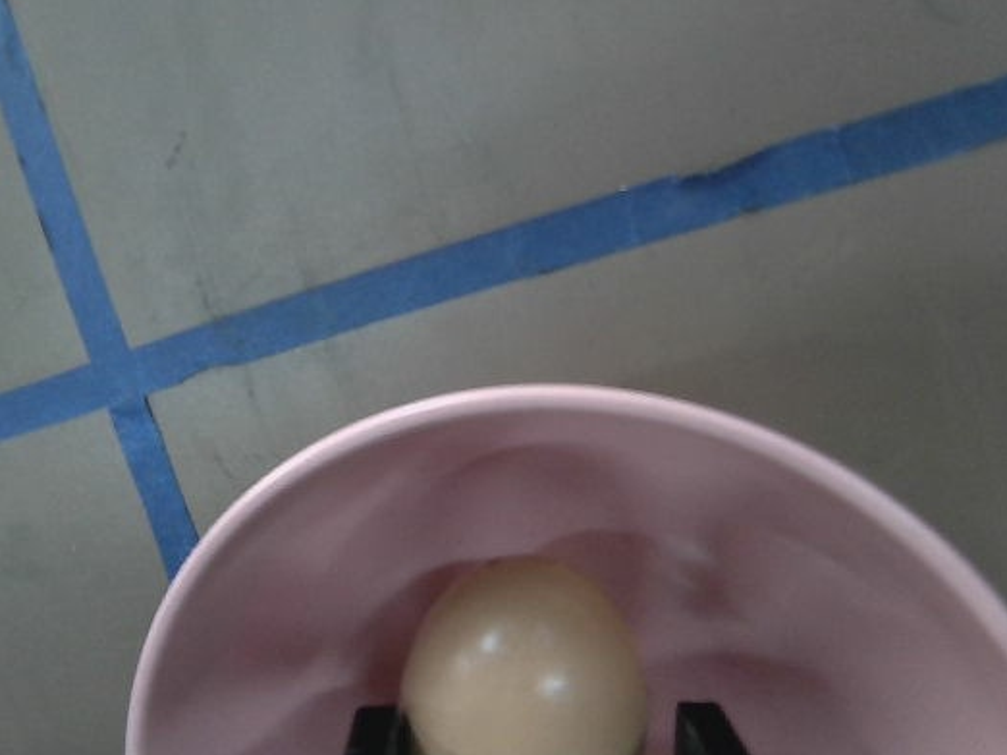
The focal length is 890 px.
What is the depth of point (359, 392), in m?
0.177
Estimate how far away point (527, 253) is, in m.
0.163
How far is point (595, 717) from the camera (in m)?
0.143
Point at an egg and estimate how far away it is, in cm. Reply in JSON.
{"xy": [523, 688], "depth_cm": 14.4}
